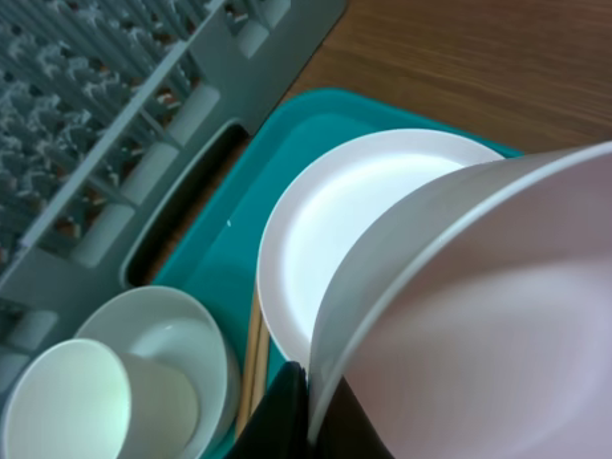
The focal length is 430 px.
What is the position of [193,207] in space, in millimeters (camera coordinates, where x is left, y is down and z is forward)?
(91, -18, 348)

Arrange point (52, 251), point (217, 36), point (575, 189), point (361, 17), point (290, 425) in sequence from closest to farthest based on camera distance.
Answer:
point (290, 425) → point (575, 189) → point (52, 251) → point (217, 36) → point (361, 17)

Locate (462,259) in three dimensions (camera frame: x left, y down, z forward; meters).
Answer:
(-0.044, 0.008, 0.120)

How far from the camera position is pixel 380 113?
32.9 centimetres

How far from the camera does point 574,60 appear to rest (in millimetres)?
315

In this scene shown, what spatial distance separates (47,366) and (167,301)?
0.08m

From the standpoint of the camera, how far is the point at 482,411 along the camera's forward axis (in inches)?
5.17

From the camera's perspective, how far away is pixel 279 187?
1.109ft

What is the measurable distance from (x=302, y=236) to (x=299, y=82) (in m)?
0.15

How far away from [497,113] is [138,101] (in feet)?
0.82

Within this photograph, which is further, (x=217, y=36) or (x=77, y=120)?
(x=77, y=120)

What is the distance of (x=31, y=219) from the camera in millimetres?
384

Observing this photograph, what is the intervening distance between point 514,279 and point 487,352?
0.02m

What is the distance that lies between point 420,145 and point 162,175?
181mm

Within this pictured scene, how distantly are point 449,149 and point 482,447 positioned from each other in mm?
196

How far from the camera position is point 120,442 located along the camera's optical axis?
0.20 m

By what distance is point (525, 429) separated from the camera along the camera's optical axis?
13.0cm

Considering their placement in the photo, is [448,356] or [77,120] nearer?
[448,356]

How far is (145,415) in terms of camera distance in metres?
0.22

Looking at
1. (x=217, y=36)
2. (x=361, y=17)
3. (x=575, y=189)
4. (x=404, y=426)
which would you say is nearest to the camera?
(x=575, y=189)

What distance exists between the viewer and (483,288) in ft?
0.41

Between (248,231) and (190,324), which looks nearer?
(190,324)

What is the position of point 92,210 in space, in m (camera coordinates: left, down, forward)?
(0.142, -0.013, 0.285)
